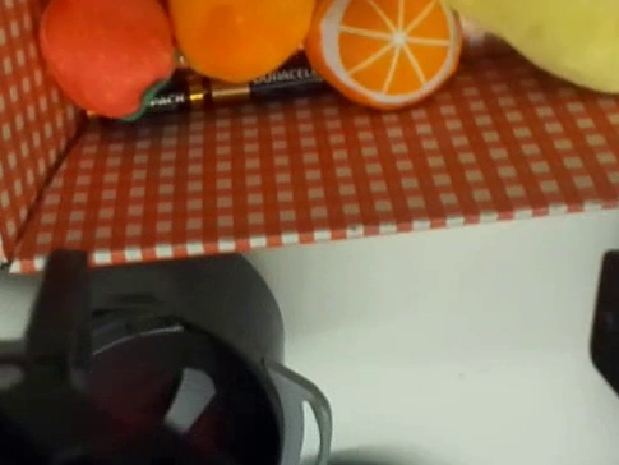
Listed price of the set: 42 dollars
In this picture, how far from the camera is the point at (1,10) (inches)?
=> Approximately 12.2 inches.
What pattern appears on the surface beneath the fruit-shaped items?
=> Red and white gingham check
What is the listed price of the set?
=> 42 dollars
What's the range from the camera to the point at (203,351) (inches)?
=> Its depth is about 14.1 inches.
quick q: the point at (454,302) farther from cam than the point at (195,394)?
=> Yes
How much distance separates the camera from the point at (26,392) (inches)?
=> The point at (26,392) sits about 4.3 inches away.
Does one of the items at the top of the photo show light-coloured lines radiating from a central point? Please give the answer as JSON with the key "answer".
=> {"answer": "yes"}
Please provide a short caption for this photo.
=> Fruit-shaped items above a dark, handled container
